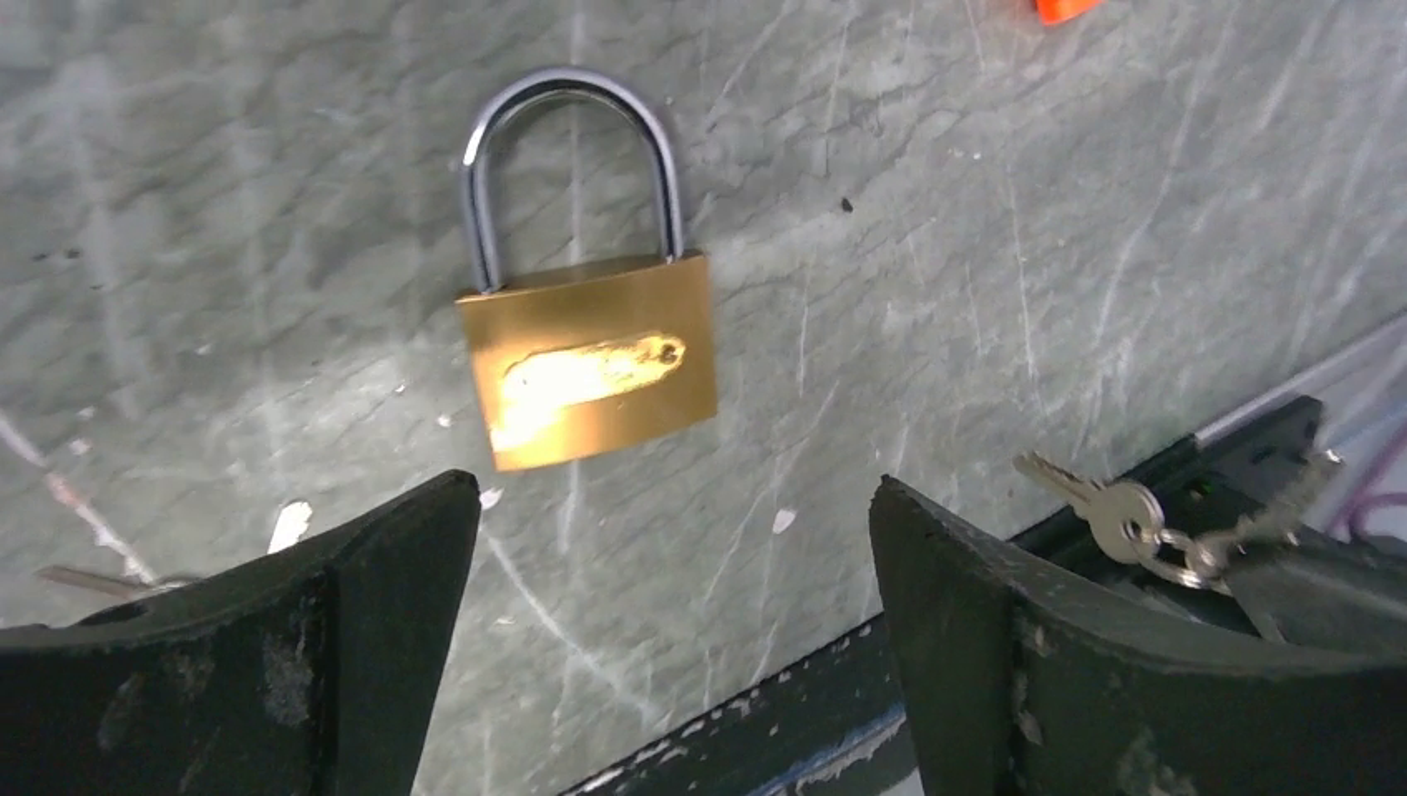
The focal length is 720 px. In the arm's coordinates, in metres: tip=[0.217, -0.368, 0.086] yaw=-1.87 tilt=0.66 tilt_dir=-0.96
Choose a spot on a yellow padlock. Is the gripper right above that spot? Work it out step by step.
Yellow padlock: pixel (588, 335)
Going straight down, the gripper lands at: (594, 397)
Gap right in the image ≈ -0.001 m
Gap up in the image ≈ 0.017 m
Image right, in the arm's axes = (cos(yaw), sin(yaw)) = (cos(-1.87), sin(-1.87)) = (-0.295, -0.956)
Image up, in the arm's axes = (-sin(yaw), cos(yaw)) = (0.956, -0.295)
Move = gap right × image right + gap up × image up = -0.001 × (-0.295, -0.956) + 0.017 × (0.956, -0.295) = (0.017, -0.004) m
Goal = tip + move = (0.217, -0.368) + (0.017, -0.004) = (0.234, -0.372) m
Distance to move = √(0.017² + (-0.004)²) = 0.017 m
Lined up (within 0.02 m)? 0.017 < 0.02, so yes
